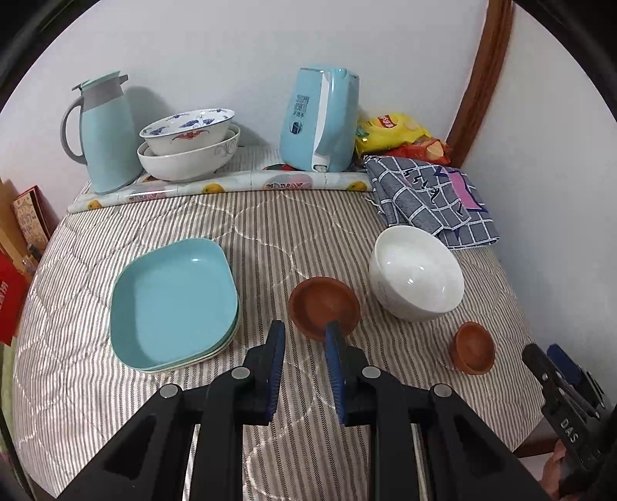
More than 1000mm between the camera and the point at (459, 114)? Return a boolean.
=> False
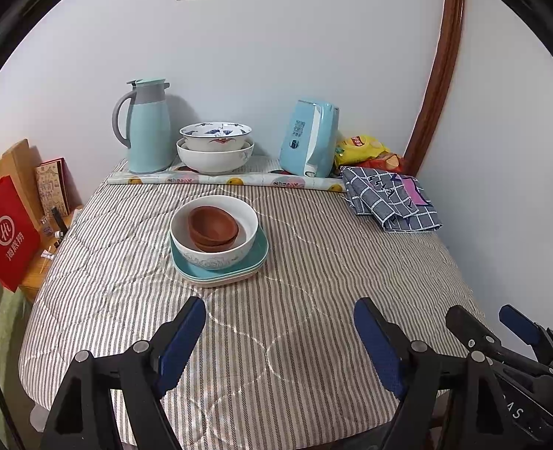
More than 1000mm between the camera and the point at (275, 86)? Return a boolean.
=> False
